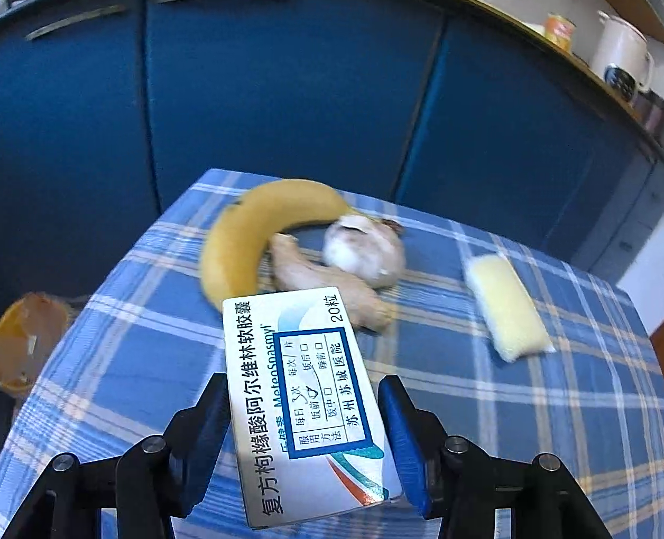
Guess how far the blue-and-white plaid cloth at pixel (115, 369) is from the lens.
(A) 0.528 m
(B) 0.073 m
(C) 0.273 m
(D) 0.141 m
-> (D)
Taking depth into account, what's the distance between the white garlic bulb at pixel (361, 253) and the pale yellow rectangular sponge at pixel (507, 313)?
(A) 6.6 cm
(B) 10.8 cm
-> (B)
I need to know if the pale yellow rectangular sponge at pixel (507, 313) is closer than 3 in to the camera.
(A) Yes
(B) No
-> (B)
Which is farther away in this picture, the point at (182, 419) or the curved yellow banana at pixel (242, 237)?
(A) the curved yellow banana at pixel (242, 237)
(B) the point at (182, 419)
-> (A)
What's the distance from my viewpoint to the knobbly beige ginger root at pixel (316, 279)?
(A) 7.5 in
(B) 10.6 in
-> (A)
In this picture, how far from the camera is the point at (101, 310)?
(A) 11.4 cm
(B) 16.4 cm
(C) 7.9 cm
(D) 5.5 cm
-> (B)
